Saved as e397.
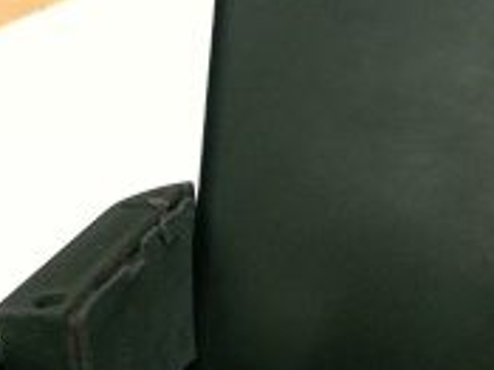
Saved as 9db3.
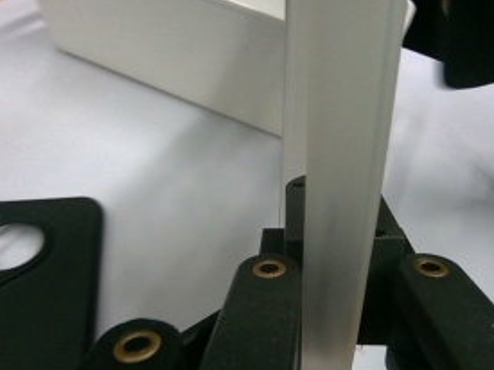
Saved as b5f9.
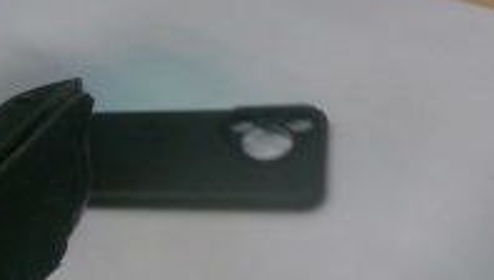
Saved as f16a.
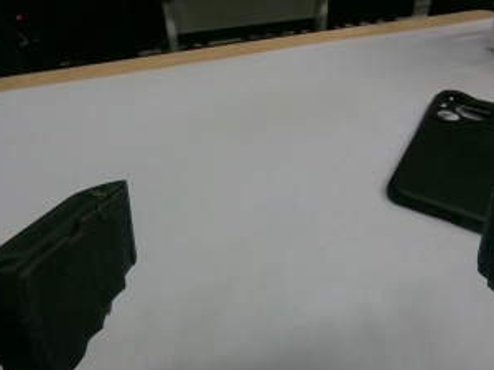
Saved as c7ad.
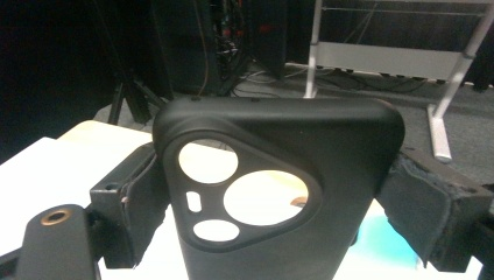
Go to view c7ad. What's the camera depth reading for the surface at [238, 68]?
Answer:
The surface at [238, 68] appears at a camera distance of 74.3 inches.
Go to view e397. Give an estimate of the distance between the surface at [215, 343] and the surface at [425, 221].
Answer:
The segment joining the surface at [215, 343] and the surface at [425, 221] has a length of 1.3 inches.
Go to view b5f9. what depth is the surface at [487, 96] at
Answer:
Along the camera's viewing axis, the surface at [487, 96] is 13.0 inches out.
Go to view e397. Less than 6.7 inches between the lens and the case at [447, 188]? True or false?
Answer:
true
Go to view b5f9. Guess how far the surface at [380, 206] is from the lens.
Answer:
Along the camera's viewing axis, the surface at [380, 206] is 11.0 inches out.
